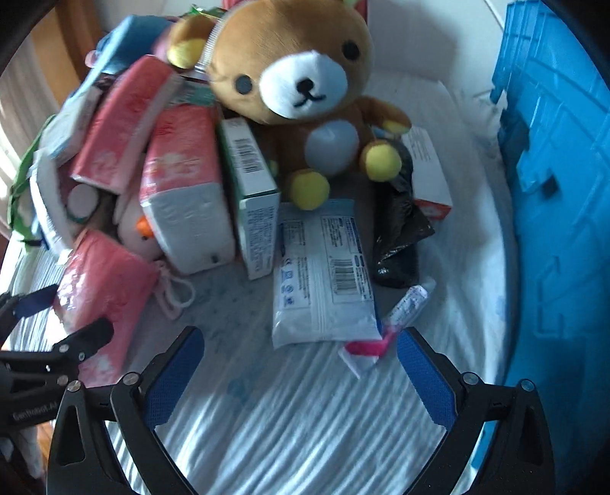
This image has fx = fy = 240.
How far is the surface at 490,160 from me, looking through this camera?
Roughly 9.3 inches.
Say which is nearer to the lens: the surface at 246,75 or the surface at 386,348.
That's the surface at 246,75.
Which is the more distant of the surface at 168,227 and the surface at 453,167?
My answer is the surface at 453,167.
Which is nearest the camera out of the surface at 469,218 and the surface at 242,68?
the surface at 242,68
